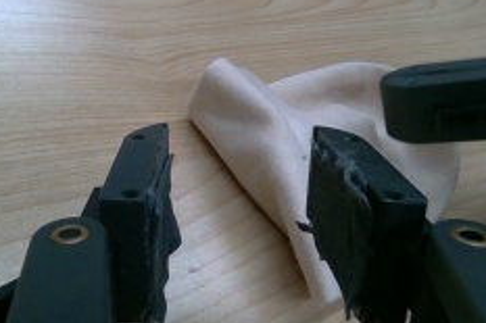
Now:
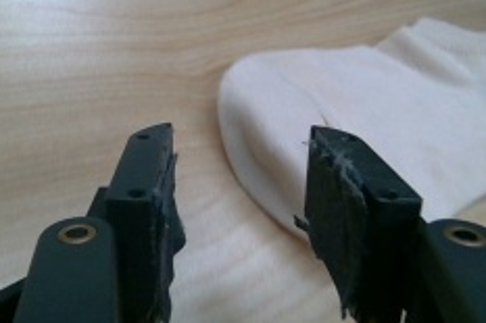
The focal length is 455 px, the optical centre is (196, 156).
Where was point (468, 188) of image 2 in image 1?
hidden
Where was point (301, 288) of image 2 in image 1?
[245, 250]
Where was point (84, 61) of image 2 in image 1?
[50, 39]
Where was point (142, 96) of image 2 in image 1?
[104, 74]
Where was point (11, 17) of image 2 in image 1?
out of view
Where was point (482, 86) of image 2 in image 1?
hidden
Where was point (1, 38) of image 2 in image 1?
out of view
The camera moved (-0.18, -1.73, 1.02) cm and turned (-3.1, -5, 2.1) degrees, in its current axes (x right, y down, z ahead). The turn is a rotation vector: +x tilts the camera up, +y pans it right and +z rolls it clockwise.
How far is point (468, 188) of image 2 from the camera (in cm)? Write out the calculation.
Same point in image 1: hidden, so can't triangulate
Depth by eye ~ 16.9 cm
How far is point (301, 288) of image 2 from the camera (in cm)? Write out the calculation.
Same point in image 1: (245, 250)
Lens distortion: small
Without the rotation = (245, 250) rotated by (3.1, 5, -2.1) degrees = (288, 223)
Disparity in y = 223 - 288 = -65 px
Pixels from centre = 223 - 156 = 67 px
Depth = (focal length * move down - pixels from centre * move ahead) / disparity = (455 * (-1.73) - 67 * 1.02) / (-65) = (-787.15 - 68.34) / (-65) = -855.49 / (-65) = 13.2 cm
